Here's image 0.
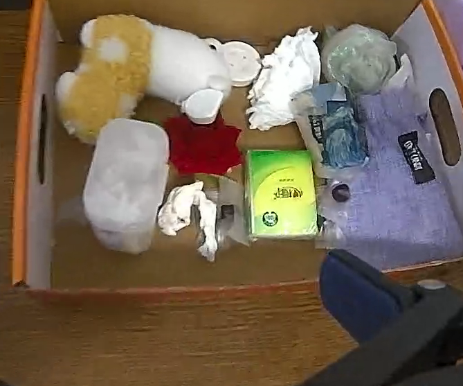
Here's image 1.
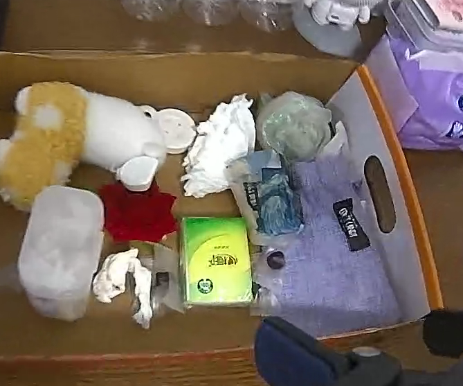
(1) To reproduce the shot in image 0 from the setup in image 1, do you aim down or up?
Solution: down
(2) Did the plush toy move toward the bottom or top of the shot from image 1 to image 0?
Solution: top
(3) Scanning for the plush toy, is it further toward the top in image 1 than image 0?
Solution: no
